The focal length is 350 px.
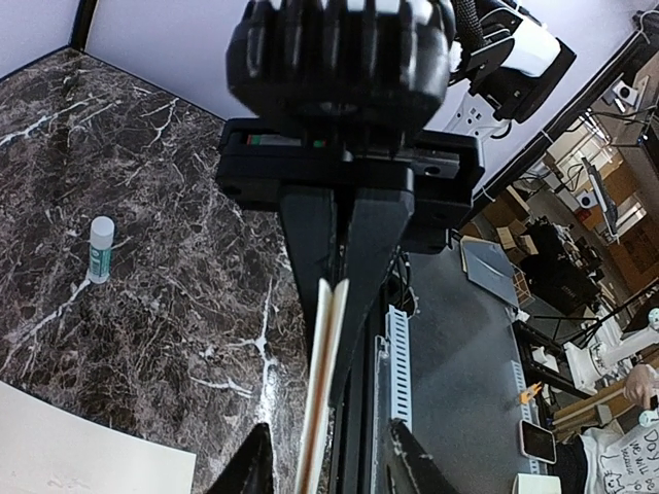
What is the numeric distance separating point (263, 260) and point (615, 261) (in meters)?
5.449

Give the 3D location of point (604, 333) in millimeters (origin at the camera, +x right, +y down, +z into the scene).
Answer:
(2674, 802, 2516)

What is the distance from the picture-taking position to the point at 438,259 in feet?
2.504

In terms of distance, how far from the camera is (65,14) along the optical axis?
0.489m

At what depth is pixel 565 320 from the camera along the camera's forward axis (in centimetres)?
322.5

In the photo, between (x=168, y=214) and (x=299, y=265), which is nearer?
(x=299, y=265)

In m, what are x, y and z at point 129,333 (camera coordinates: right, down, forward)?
(-0.201, 0.089, 0.326)

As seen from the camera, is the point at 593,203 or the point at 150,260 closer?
the point at 150,260

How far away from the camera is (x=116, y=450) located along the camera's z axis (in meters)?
0.248

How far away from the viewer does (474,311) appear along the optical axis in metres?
0.720

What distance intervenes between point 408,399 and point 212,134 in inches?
21.90

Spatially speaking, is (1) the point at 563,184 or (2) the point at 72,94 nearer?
(2) the point at 72,94

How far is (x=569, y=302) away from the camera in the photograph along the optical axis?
319.3 centimetres

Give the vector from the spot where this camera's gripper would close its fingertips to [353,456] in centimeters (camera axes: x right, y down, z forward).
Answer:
(3.7, 19.5, 28.2)

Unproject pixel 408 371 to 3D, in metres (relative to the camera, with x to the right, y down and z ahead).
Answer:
(0.133, 0.186, 0.507)

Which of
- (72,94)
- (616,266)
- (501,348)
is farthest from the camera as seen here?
(616,266)

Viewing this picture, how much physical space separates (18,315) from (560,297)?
412.2cm

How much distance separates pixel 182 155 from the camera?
20.85 inches

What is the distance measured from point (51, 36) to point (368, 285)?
817 millimetres

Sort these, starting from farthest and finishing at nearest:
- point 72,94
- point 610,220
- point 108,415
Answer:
point 610,220, point 72,94, point 108,415

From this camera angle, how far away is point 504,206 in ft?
11.106

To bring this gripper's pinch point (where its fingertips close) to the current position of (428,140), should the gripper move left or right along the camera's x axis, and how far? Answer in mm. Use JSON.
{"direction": "right", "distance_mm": 37}

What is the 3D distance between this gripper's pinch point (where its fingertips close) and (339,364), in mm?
28

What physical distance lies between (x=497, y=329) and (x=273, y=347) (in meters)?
0.568

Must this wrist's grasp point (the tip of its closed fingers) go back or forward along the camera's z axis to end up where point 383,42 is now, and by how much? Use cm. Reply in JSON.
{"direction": "back", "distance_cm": 4.9}

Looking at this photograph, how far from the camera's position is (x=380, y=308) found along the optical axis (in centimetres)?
56.2

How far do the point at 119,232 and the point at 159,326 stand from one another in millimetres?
134
